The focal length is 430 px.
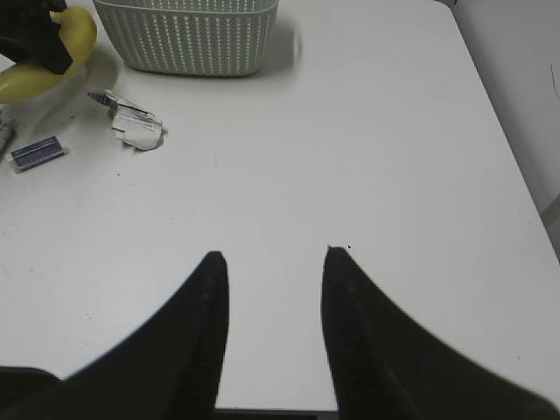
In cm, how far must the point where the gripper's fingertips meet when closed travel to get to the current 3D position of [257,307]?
22.9

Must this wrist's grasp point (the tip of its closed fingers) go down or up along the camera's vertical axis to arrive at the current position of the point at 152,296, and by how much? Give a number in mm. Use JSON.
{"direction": "down", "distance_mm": 56}

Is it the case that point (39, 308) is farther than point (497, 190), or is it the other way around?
point (497, 190)

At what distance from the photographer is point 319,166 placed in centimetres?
43.3

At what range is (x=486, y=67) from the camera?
0.564m

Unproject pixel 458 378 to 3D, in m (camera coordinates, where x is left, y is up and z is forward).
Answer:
(-0.026, -0.027, 0.064)

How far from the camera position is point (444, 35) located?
1.926 ft

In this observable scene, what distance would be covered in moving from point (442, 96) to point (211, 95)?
271 mm

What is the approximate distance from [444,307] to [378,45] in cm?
35.9

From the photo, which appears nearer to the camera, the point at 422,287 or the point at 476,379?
the point at 476,379

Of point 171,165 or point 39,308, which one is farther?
point 171,165

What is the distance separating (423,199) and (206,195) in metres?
0.207

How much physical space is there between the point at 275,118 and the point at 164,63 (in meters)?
0.143

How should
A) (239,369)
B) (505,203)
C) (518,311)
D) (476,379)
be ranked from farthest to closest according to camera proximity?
1. (505,203)
2. (518,311)
3. (239,369)
4. (476,379)

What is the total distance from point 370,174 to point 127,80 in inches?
11.85

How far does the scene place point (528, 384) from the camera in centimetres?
31.6

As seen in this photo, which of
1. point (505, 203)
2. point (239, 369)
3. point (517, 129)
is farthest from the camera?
point (517, 129)

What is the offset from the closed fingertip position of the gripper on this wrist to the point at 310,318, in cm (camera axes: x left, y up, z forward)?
(-2.3, -7.2, 21.6)

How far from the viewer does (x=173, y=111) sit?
0.474 meters

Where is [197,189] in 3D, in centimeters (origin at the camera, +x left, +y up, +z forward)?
(8.0, 0.4, 40.9)

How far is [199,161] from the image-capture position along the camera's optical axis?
1.413 feet

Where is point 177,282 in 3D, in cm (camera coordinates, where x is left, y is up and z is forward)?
(8.5, -7.2, 35.0)

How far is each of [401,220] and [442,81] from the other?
22.4 centimetres

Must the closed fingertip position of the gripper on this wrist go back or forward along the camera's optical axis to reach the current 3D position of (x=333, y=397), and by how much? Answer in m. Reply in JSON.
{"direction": "forward", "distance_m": 0.183}

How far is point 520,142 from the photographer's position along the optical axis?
48.1cm

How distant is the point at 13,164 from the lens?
40.5cm

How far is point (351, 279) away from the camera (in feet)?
0.324
